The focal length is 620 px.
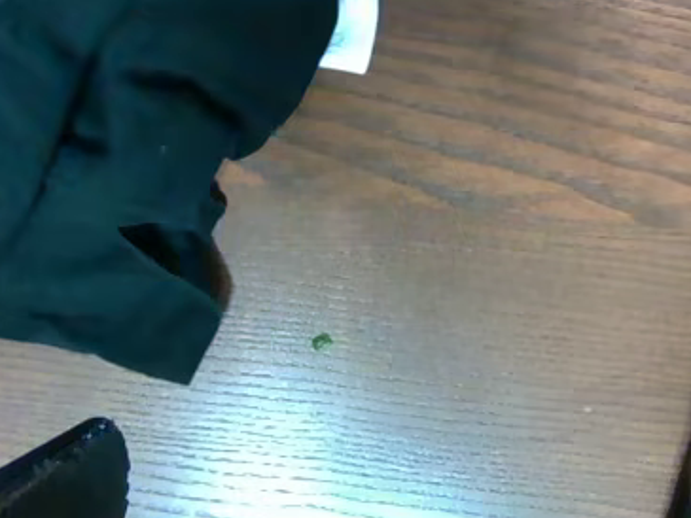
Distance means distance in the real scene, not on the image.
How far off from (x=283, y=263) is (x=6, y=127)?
0.362ft

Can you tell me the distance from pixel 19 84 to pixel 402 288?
0.520ft

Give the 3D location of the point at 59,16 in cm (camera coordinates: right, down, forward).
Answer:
(-9.4, -8.1, 20.7)

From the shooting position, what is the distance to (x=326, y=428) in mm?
265

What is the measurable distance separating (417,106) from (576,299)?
0.11 m

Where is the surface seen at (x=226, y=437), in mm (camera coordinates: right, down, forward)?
(-49, 74, 265)

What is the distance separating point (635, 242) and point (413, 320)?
0.10 meters

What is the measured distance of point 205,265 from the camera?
261 mm

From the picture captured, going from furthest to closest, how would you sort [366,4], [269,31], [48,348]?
1. [48,348]
2. [366,4]
3. [269,31]

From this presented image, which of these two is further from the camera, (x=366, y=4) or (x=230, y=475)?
(x=230, y=475)

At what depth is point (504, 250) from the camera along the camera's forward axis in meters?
0.26

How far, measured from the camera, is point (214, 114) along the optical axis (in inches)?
9.17

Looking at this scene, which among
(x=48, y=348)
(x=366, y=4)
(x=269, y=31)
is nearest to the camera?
(x=269, y=31)

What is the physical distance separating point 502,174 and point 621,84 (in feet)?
0.22

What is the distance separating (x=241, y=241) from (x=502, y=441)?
0.14 metres

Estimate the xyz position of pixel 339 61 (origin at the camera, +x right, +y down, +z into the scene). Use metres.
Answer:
(-0.002, -0.081, 0.250)

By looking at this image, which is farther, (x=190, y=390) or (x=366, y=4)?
(x=190, y=390)

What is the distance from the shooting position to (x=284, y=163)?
26.0 centimetres

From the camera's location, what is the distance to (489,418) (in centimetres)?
26.4

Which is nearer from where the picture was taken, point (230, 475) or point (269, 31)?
point (269, 31)

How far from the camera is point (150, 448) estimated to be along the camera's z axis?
0.27m

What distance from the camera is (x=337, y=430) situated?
0.868 ft

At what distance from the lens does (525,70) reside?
25.9 cm
